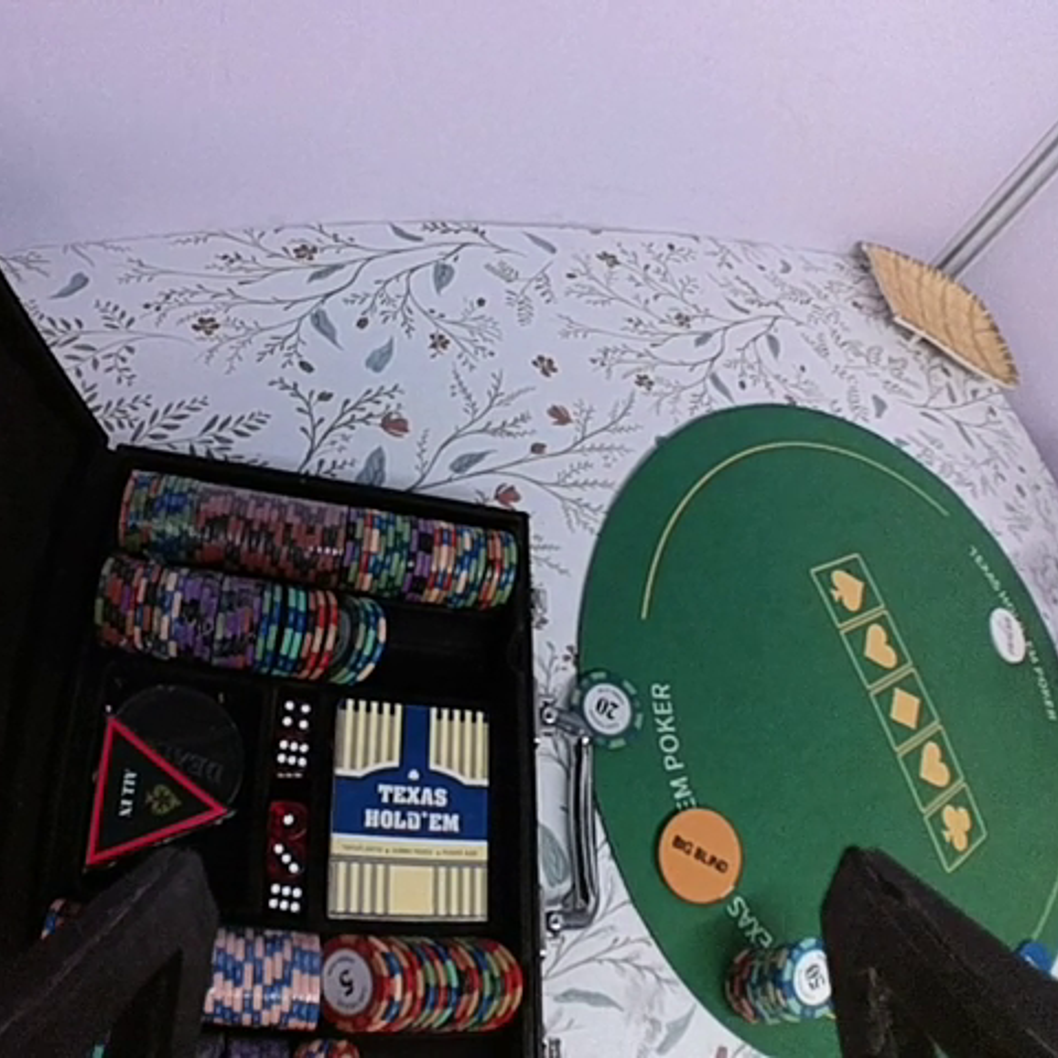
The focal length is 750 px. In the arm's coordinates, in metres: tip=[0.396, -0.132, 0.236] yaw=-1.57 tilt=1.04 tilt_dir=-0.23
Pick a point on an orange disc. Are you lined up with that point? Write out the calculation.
Orange disc: pixel (702, 849)
Where the gripper would land if it went straight down: (332, 916)
Error right in the picture ≈ 0.182 m
Error up in the picture ≈ 0.035 m
Picture right, in the arm's axes = (cos(yaw), sin(yaw)) = (cos(-1.57), sin(-1.57)) = (0.001, -1.000)
Picture up, in the arm's axes = (-sin(yaw), cos(yaw)) = (1.000, 0.001)
Move = error right × picture right + error up × picture up = 0.182 × (0.001, -1.000) + 0.035 × (1.000, 0.001) = (0.035, -0.182) m
New position = tip + move = (0.396, -0.132) + (0.035, -0.182) = (0.431, -0.314) m
Length of the move = √(0.035² + (-0.182)²) = 0.185 m
Lined up (within 0.02 m)? 0.185 ≥ 0.02, so no
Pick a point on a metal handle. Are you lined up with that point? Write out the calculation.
Metal handle: pixel (578, 904)
Where the gripper would land if it went straight down: (332, 916)
Error right in the picture ≈ 0.114 m
Error up in the picture ≈ 0.009 m
Picture right, in the arm's axes = (cos(yaw), sin(yaw)) = (cos(-1.57), sin(-1.57)) = (0.001, -1.000)
Picture up, in the arm's axes = (-sin(yaw), cos(yaw)) = (1.000, 0.001)
Move = error right × picture right + error up × picture up = 0.114 × (0.001, -1.000) + 0.009 × (1.000, 0.001) = (0.009, -0.114) m
New position = tip + move = (0.396, -0.132) + (0.009, -0.114) = (0.405, -0.246) m
Length of the move = √(0.009² + (-0.114)²) = 0.114 m
Lined up (within 0.02 m)? 0.114 ≥ 0.02, so no
